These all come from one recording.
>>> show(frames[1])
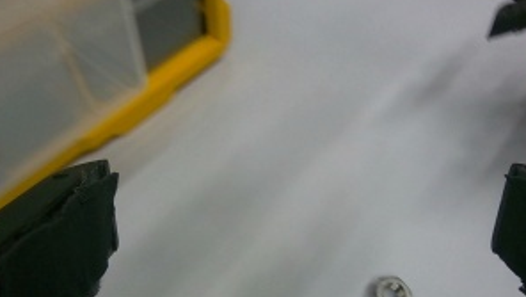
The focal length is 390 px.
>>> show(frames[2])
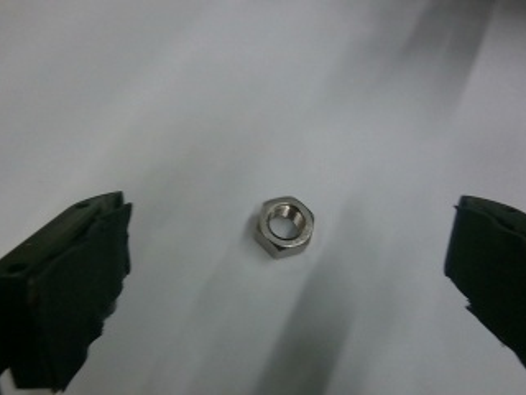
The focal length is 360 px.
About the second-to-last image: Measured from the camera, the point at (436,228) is 27.0 centimeters away.
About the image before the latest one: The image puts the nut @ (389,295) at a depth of 23.8 centimeters.
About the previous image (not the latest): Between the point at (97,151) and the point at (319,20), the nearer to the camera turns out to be the point at (97,151).
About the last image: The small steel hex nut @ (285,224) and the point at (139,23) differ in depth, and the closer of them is the small steel hex nut @ (285,224).
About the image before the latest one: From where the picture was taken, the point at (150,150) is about 29.6 centimeters away.
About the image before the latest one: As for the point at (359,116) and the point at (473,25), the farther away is the point at (473,25).
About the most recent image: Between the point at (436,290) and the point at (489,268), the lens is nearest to the point at (489,268).
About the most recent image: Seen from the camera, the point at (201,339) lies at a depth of 13.0 centimeters.
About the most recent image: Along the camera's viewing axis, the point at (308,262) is 14.7 centimeters out.
